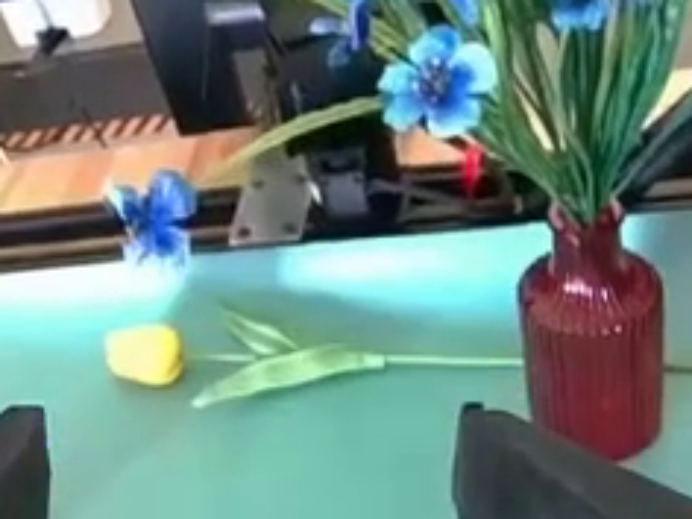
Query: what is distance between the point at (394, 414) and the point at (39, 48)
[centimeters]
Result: approximately 287.6 centimeters
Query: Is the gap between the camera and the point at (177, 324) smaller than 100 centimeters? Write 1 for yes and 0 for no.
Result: 1
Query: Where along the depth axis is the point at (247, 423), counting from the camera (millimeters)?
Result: approximately 516 millimeters
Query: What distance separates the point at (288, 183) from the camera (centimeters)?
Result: approximately 65.3 centimeters
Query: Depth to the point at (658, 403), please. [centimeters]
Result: approximately 45.9 centimeters
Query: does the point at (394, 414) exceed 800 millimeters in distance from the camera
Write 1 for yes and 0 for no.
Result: 0
